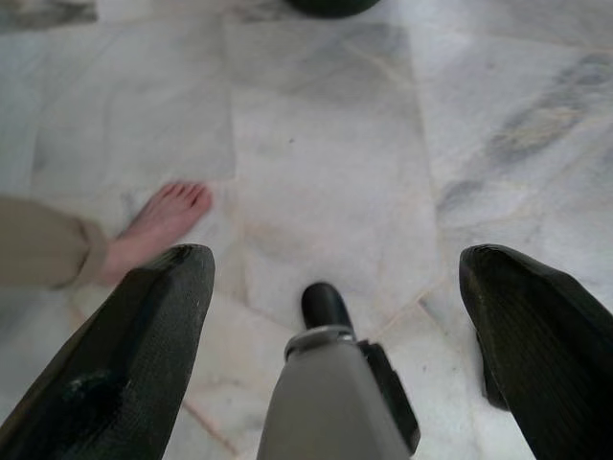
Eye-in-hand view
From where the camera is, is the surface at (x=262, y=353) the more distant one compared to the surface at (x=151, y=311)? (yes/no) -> yes
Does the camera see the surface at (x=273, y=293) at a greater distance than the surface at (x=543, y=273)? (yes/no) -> yes
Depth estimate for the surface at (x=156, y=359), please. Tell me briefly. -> Looks like 2.6 inches.
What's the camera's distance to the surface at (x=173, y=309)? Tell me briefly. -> Estimated at 2.9 inches.
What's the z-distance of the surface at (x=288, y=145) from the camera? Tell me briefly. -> Around 25.8 inches.
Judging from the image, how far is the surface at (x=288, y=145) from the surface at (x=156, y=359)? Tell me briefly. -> Straight line: 24.2 inches.
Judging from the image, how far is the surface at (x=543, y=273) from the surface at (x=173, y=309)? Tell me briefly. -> Close to 2.8 inches.
